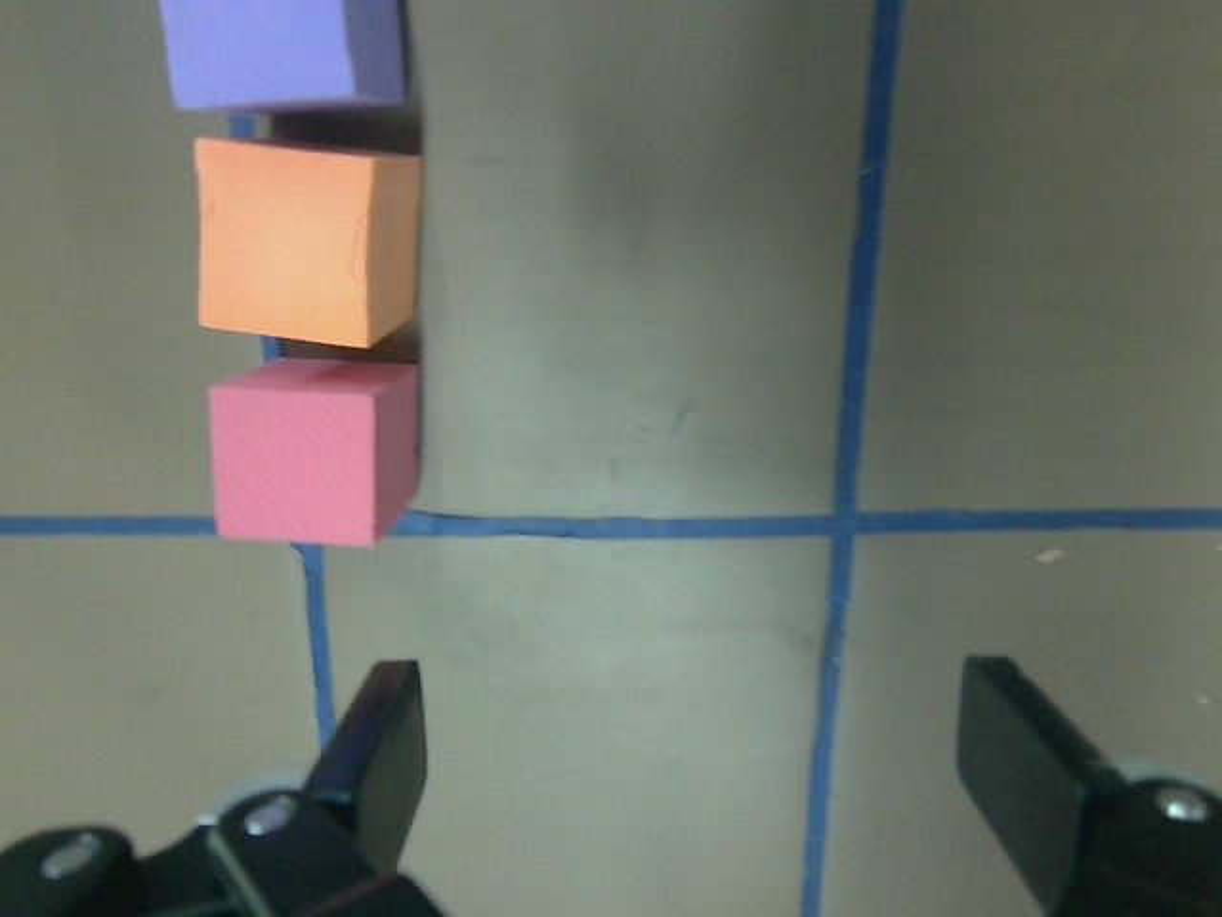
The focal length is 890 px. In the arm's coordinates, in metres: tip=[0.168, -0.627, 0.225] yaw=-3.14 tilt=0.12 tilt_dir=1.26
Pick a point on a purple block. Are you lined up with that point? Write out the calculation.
Purple block: pixel (243, 56)
Spot straight below the gripper: (685, 383)
Offset right in the picture ≈ -0.137 m
Offset up in the picture ≈ 0.119 m
Picture right, in the arm's axes = (cos(yaw), sin(yaw)) = (cos(-3.14), sin(-3.14)) = (-1.000, -0.002)
Picture up, in the arm's axes = (-sin(yaw), cos(yaw)) = (0.002, -1.000)
Move = offset right × picture right + offset up × picture up = -0.137 × (-1.000, -0.002) + 0.119 × (0.002, -1.000) = (0.137, -0.119) m
Target = tip + move = (0.168, -0.627) + (0.137, -0.119) = (0.305, -0.746) m
Distance to move = √(0.137² + (-0.119)²) = 0.181 m
Lined up (within 0.02 m)? 0.181 ≥ 0.02, so no
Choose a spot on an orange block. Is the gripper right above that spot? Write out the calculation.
Orange block: pixel (308, 230)
Spot straight below the gripper: (685, 383)
Offset right in the picture ≈ -0.126 m
Offset up in the picture ≈ 0.066 m
Picture right, in the arm's axes = (cos(yaw), sin(yaw)) = (cos(-3.14), sin(-3.14)) = (-1.000, -0.002)
Picture up, in the arm's axes = (-sin(yaw), cos(yaw)) = (0.002, -1.000)
Move = offset right × picture right + offset up × picture up = -0.126 × (-1.000, -0.002) + 0.066 × (0.002, -1.000) = (0.126, -0.066) m
Target = tip + move = (0.168, -0.627) + (0.126, -0.066) = (0.294, -0.693) m
Distance to move = √(0.126² + (-0.066)²) = 0.142 m
Lined up (within 0.02 m)? 0.142 ≥ 0.02, so no
